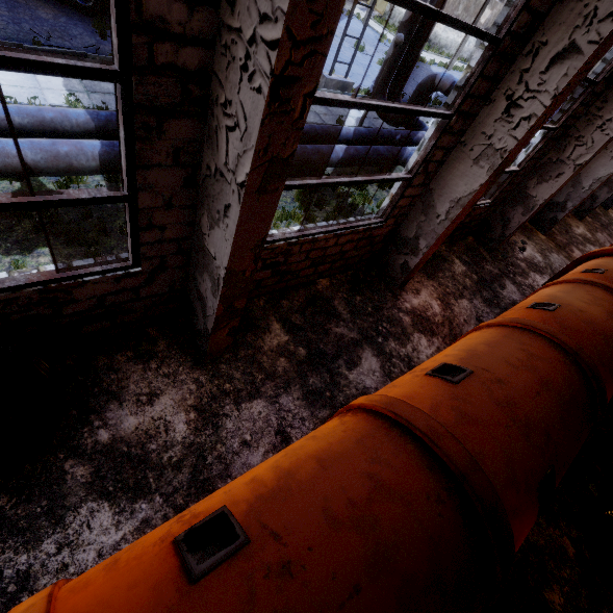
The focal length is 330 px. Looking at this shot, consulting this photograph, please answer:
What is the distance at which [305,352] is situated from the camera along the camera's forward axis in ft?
18.9

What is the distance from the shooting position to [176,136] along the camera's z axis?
295 cm

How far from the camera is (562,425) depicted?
148 inches

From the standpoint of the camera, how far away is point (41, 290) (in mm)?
3472

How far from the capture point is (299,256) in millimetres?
5720

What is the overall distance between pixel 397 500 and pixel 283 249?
377cm

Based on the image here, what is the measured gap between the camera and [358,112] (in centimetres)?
1510

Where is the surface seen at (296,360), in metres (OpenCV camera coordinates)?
(-0.17, 0.90, 5.61)

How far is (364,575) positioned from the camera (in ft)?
7.19

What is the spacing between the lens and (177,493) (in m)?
3.97

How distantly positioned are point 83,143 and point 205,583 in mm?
6620

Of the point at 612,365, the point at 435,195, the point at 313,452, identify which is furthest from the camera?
the point at 435,195

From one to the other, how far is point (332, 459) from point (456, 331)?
5899 millimetres

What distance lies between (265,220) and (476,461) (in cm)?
292

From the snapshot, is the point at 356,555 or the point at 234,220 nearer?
the point at 356,555

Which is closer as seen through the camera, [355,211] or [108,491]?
[108,491]

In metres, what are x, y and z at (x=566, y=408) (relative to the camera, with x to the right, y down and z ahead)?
(3.07, 1.20, 3.91)

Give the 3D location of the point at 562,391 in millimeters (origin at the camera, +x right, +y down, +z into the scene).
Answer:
(3096, 1026, 4003)

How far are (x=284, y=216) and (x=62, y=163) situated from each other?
451 centimetres

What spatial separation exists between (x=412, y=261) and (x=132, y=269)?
5.27m

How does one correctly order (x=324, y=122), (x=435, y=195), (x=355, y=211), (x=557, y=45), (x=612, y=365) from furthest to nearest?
(x=324, y=122) → (x=355, y=211) → (x=435, y=195) → (x=612, y=365) → (x=557, y=45)

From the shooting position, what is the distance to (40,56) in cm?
215

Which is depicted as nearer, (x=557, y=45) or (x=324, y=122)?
(x=557, y=45)
